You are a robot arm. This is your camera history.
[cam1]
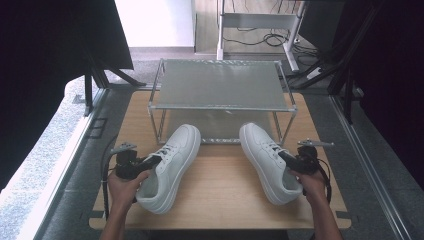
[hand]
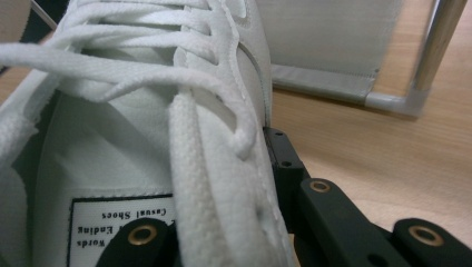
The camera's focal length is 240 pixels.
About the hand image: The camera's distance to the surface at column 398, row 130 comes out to 169 mm.
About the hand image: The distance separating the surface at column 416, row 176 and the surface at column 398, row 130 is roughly 34 mm.
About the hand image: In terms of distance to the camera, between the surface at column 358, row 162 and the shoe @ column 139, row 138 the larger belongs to the surface at column 358, row 162.
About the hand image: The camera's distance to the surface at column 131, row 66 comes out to 78 mm.
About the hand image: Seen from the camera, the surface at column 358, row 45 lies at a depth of 220 mm.
